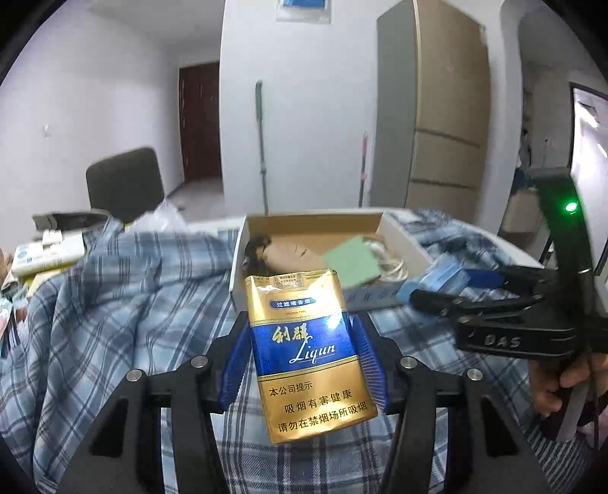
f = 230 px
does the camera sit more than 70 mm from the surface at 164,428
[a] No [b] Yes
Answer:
b
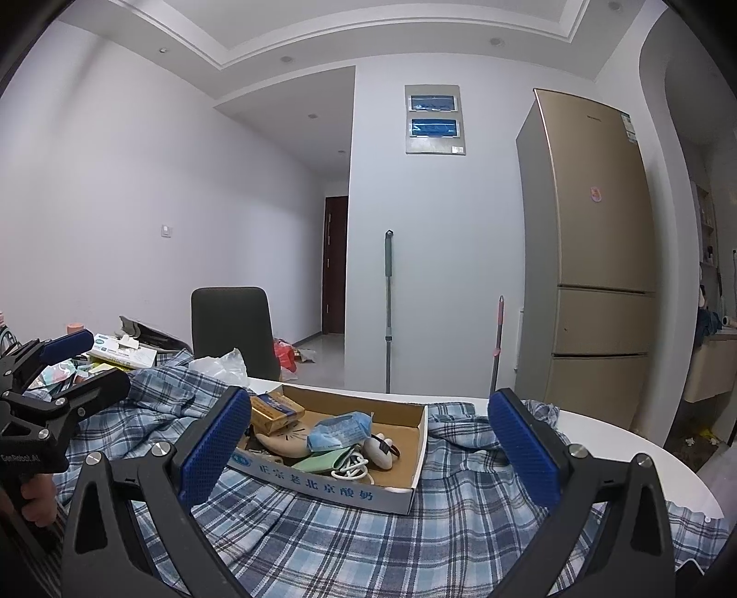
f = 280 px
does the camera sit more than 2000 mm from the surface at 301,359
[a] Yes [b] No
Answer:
a
